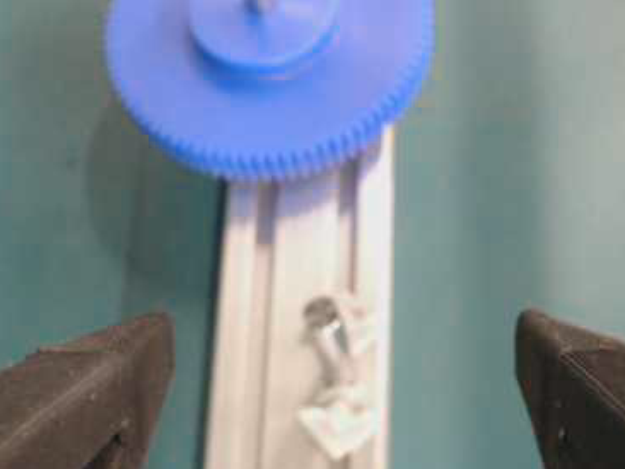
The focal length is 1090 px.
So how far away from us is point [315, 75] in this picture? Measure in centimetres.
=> 40.1
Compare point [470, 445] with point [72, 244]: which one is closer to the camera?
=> point [470, 445]
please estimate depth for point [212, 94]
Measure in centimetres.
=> 40.4
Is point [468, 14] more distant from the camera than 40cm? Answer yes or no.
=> yes
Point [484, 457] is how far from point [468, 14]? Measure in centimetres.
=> 20.5
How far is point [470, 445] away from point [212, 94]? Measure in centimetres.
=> 15.8
